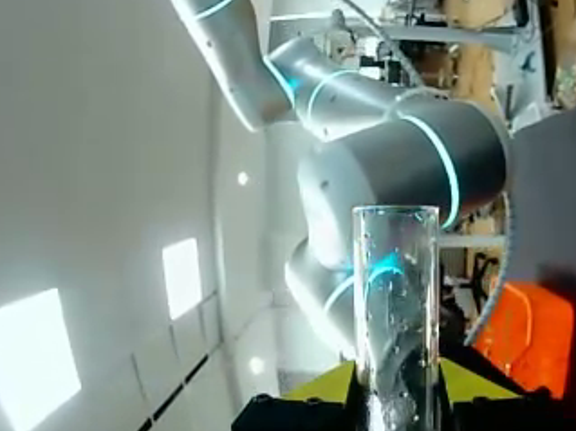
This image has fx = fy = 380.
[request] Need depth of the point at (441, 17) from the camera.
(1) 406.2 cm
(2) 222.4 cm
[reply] (1) 406.2 cm
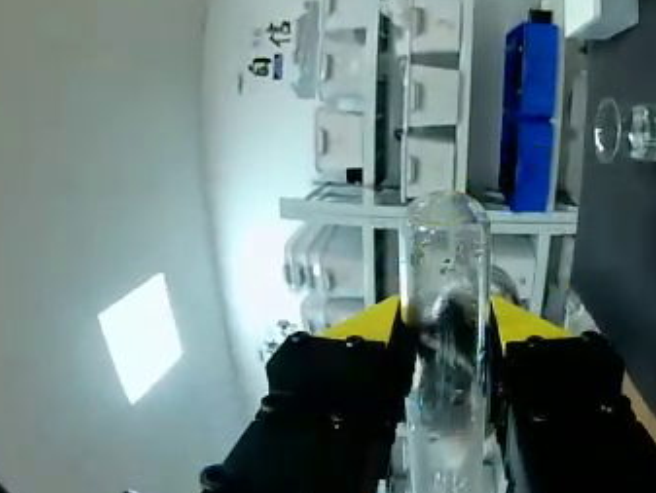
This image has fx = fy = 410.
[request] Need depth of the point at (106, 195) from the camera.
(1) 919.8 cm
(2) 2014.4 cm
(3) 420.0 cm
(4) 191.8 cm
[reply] (4) 191.8 cm
